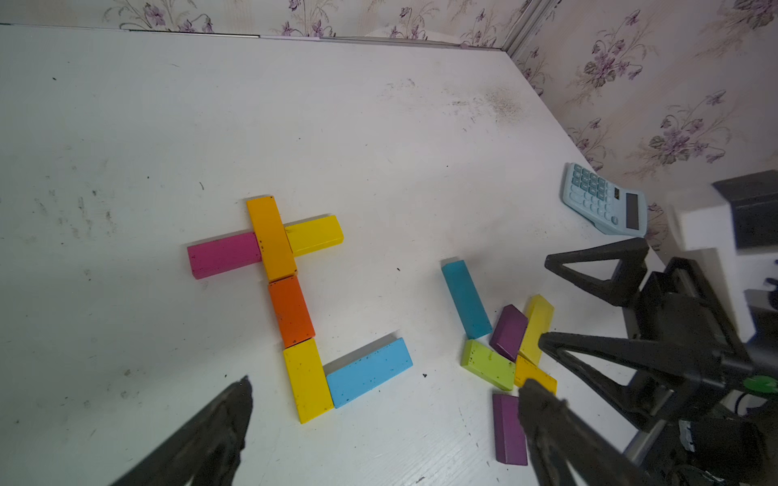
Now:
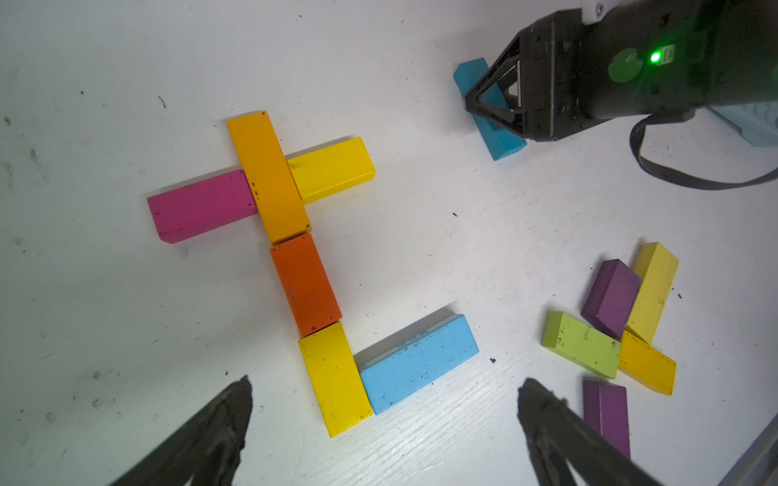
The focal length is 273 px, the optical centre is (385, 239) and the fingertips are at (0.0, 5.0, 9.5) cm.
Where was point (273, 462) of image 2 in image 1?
[254, 448]
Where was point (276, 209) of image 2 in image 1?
[274, 258]
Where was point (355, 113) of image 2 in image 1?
[333, 200]
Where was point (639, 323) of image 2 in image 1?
[528, 350]
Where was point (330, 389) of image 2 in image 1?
[303, 386]
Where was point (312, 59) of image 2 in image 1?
[306, 165]
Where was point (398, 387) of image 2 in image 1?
[354, 388]
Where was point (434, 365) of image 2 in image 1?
[380, 373]
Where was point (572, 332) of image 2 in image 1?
[480, 354]
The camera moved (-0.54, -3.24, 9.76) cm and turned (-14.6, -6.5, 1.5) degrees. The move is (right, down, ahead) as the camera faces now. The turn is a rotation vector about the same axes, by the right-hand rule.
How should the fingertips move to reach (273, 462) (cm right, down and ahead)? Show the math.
In image 1: (254, 448)
Lens distortion: small
Corrected for the turn = (254, 448) rotated by (14.6, 6.5, -1.5) degrees = (309, 350)
Parallax in y = 350 - 462 = -112 px
Pixels from centre = 350 - 239 = 111 px
Depth = (focal length × move down - pixels from centre × move ahead) / parallax = (273 × (-3.24) - 111 × 9.76) / (-112) = (-884.52 - 1083.36) / (-112) = -1967.88 / (-112) = 17.6 cm
Right of the camera ≈ -7.2 cm
Down from the camera ≈ 13.5 cm
From the fingertips = (right, down, depth) - fingertips = (-7.2, 13.5, 17.6) - (0.0, 5.0, 9.5) = (-7.2, 8.5, 8.1) cm
Is that point where the fingertips would close? no
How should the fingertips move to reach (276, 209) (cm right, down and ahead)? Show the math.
In image 1: (274, 258)
Lens distortion: small
Corrected for the turn = (274, 258) rotated by (14.6, 6.5, -1.5) degrees = (307, 191)
Parallax in x = 307 - 276 = 31 px
Pixels from centre = 307 - 385 = -78 px
Depth = (focal length × move right - pixels from centre × move ahead) / parallax = (273 × (-0.54) - (-78) × 9.76) / 31 = (-147.42 - (-761.28)) / 31 = 613.86 / 31 = 19.8 cm
Right of the camera = (x - centre x) × depth / focal length = (276 - 385) × 19.8 / 273 = -7.9 cm
Down from the camera = (y - centre y) × depth / focal length = (209 - 239) × 19.8 / 273 = -2.2 cm
From the fingertips = (right, down, depth) - fingertips = (-7.9, -2.2, 19.8) - (0.0, 5.0, 9.5) = (-7.9, -7.2, 10.3) cm
Is that point where the fingertips would close? no
